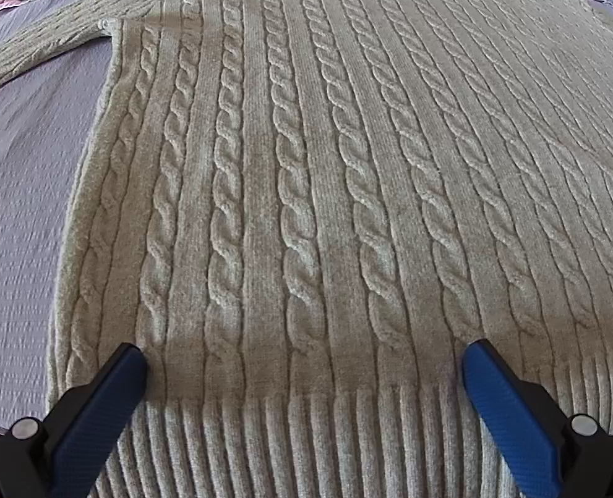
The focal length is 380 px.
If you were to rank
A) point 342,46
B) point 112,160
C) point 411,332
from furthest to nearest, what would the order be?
point 342,46, point 112,160, point 411,332

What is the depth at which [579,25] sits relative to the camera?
0.244 metres

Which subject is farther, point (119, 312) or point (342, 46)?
point (342, 46)

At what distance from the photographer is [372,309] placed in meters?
0.120

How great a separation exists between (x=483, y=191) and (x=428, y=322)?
62mm

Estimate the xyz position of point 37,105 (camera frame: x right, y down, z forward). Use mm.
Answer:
(-173, -91, 187)

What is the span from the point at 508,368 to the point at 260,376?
0.236 feet

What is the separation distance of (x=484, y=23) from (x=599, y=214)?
0.168 m

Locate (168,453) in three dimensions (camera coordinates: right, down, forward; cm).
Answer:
(-4.2, 6.2, 9.8)

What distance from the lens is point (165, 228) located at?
0.437 feet

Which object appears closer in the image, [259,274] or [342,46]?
[259,274]

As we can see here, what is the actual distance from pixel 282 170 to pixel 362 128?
4.1 centimetres

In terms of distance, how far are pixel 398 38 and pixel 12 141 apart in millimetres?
241

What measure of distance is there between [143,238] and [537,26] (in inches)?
12.57

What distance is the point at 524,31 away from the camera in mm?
221

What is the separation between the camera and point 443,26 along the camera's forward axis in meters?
0.208

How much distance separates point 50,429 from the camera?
2.48 inches

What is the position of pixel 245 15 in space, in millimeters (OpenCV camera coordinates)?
(-39, -149, 208)

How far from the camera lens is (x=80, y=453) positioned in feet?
0.210

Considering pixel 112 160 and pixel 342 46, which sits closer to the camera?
pixel 112 160

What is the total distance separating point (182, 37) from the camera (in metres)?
0.193

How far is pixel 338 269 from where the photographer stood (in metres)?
0.126

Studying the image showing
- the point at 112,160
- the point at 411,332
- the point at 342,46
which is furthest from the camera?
the point at 342,46
